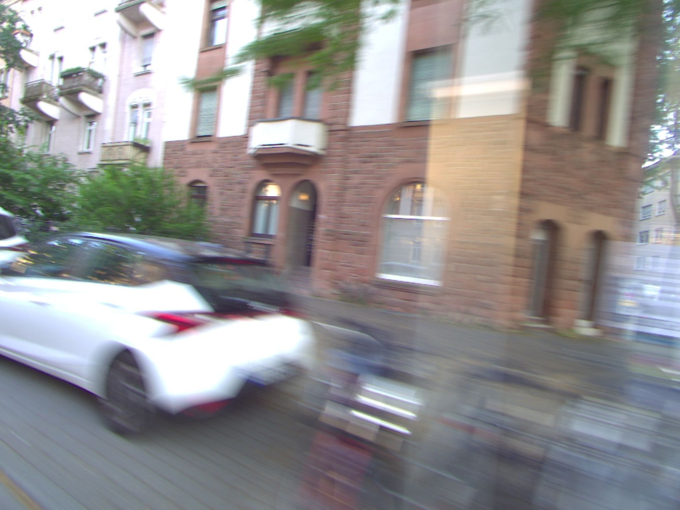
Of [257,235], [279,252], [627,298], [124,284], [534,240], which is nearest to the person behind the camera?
[124,284]

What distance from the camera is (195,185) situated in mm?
17754

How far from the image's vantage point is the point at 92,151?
71.3ft

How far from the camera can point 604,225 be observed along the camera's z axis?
11.8 meters

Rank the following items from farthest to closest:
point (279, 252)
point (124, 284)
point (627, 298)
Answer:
point (279, 252), point (627, 298), point (124, 284)

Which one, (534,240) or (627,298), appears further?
(627,298)

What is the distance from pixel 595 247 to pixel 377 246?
21.8ft

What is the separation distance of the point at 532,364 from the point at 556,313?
4.74 metres

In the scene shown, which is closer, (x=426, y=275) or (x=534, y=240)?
(x=534, y=240)

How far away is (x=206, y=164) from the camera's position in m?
17.1

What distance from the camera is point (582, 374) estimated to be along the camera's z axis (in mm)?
6916

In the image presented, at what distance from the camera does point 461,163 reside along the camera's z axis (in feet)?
4.23

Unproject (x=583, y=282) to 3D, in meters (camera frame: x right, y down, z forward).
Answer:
(6.85, 0.75, 11.47)

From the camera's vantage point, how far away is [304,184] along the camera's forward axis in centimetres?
1519

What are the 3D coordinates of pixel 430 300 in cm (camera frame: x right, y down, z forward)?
(251, 121, 1146)

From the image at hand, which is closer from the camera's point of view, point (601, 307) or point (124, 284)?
point (124, 284)

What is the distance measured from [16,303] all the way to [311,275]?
36.0 ft

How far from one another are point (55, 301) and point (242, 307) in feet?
5.39

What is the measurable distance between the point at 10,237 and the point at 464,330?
350 inches

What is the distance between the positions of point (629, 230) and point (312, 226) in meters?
10.2

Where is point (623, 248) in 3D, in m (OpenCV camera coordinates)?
(8.39, -0.18, 12.05)

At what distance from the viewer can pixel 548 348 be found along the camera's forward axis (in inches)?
344

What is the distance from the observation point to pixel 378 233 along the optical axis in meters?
12.6
